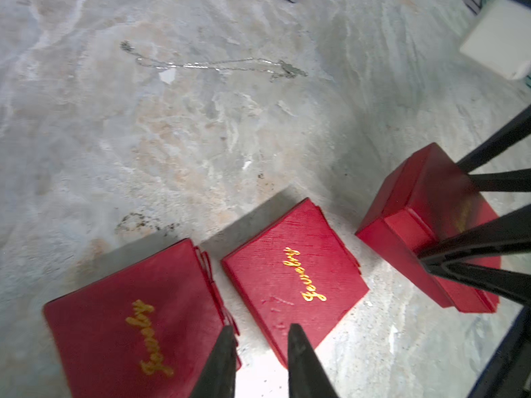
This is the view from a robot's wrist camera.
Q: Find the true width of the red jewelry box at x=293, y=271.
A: 0.088 metres
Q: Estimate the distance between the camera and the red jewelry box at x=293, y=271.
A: 0.168 metres
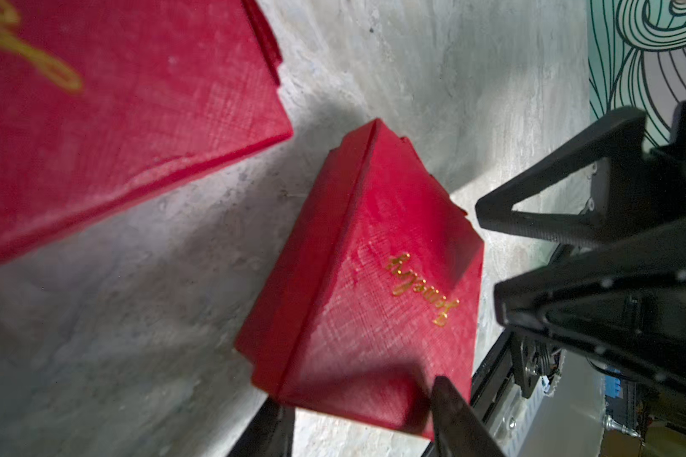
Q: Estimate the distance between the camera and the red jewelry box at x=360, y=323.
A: 0.087 metres
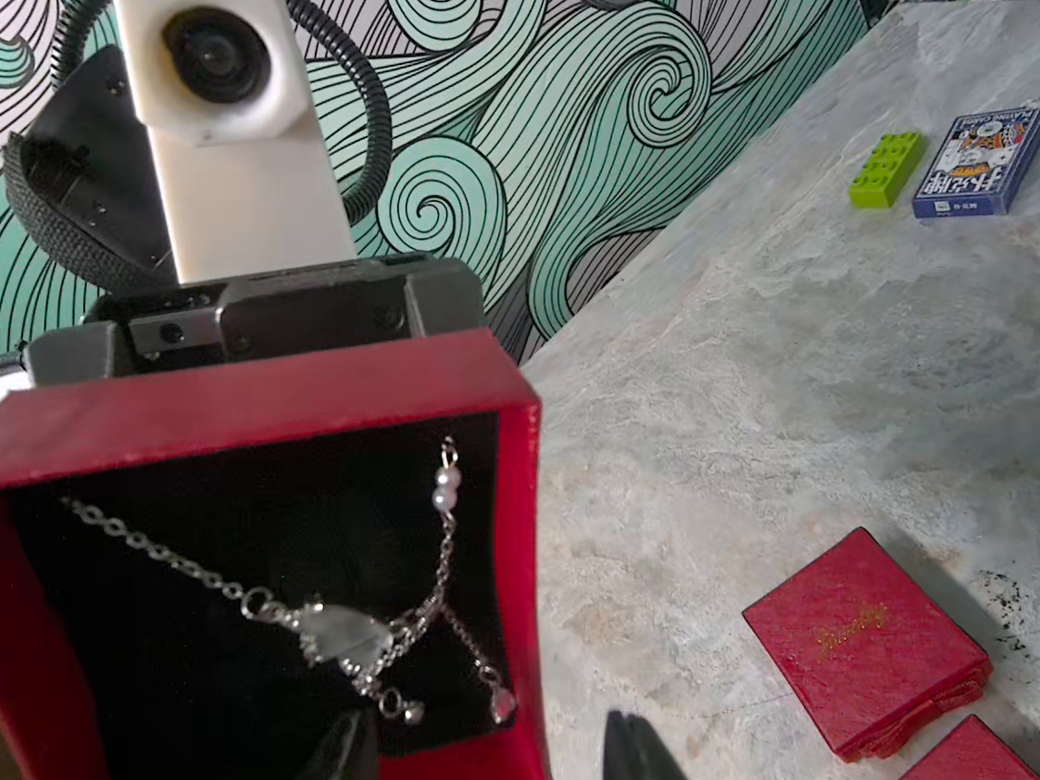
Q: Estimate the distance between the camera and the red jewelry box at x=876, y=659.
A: 0.325 metres
